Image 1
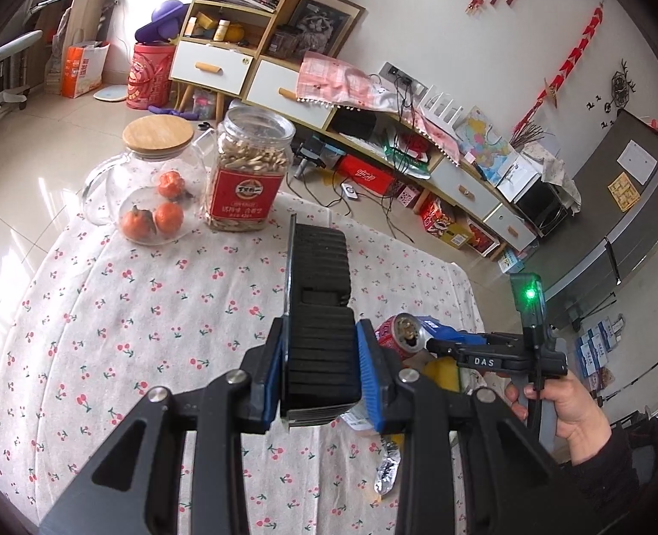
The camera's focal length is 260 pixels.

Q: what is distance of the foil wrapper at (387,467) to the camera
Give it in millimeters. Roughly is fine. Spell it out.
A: Two hundred thirty-nine millimetres.
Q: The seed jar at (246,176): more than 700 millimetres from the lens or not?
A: No.
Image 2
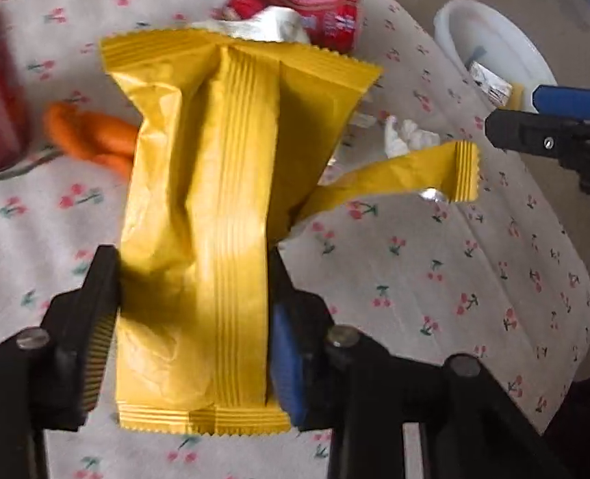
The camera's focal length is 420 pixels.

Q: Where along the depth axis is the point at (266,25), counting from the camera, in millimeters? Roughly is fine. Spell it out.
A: One hundred seventy-seven millimetres.
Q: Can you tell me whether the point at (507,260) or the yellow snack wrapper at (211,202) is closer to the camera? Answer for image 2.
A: The yellow snack wrapper at (211,202).
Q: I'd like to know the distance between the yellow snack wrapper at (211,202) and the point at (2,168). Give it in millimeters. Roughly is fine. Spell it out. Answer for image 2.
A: One hundred thirty-one millimetres.
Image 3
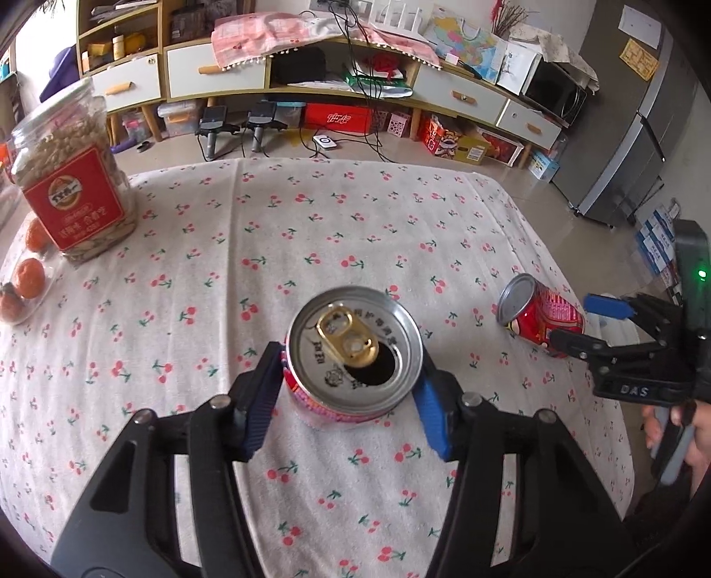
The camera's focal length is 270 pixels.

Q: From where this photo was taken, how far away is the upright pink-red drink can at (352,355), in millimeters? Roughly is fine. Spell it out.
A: Eighty-eight millimetres.
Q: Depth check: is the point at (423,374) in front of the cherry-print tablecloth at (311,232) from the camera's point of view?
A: Yes.
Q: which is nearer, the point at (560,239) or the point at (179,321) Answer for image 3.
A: The point at (179,321).
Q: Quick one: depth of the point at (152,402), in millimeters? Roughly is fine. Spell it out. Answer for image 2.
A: One hundred seven millimetres.
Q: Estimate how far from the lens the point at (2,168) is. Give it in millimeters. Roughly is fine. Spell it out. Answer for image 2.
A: One hundred fifty-eight millimetres.
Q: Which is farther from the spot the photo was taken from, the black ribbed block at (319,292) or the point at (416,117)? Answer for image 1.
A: The point at (416,117).
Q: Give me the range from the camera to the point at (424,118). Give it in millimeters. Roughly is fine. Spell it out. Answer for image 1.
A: One thousand two millimetres.
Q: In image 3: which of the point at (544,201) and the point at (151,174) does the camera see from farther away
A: The point at (544,201).
